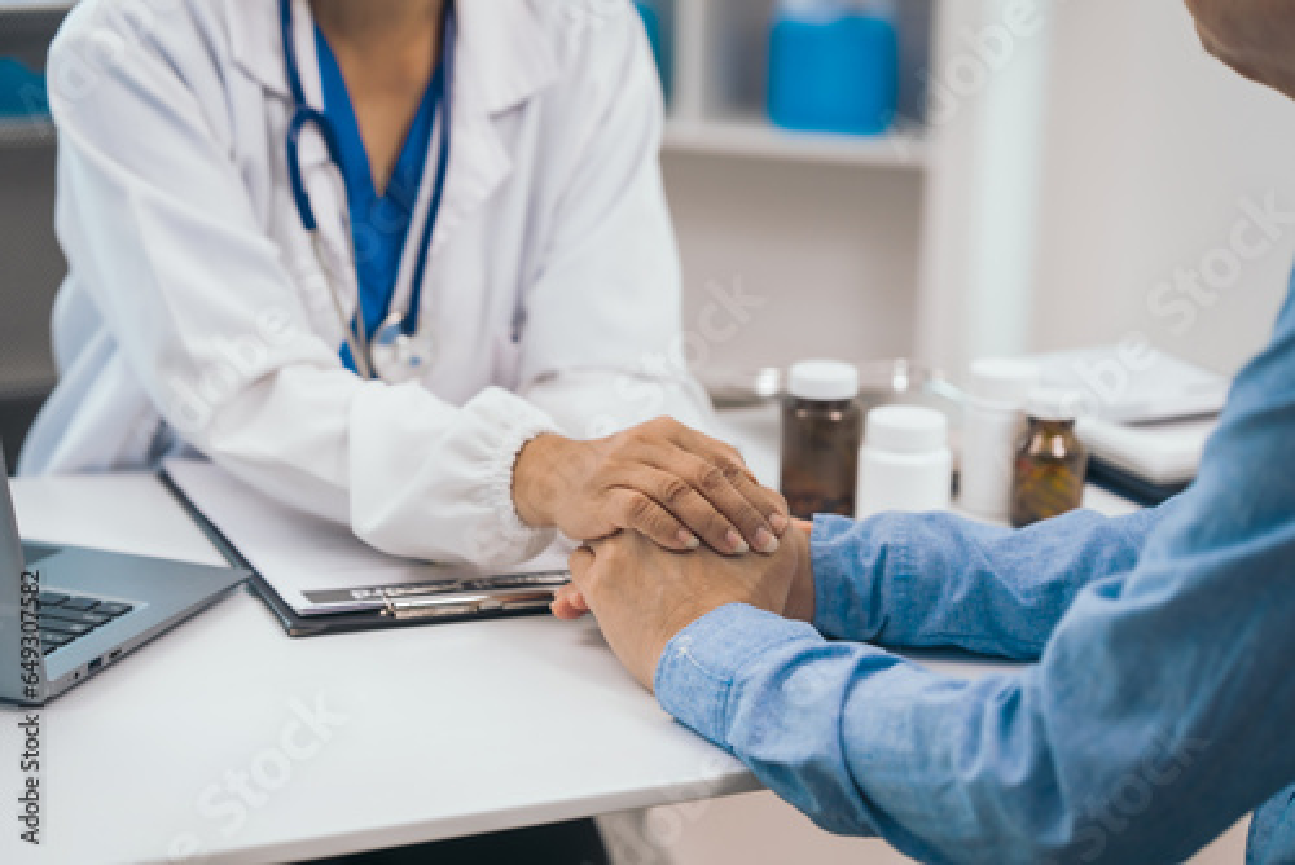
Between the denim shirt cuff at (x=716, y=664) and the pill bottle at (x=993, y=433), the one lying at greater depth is the pill bottle.
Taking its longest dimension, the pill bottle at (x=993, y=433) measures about 0.11 m.
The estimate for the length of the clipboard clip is 0.12 m.
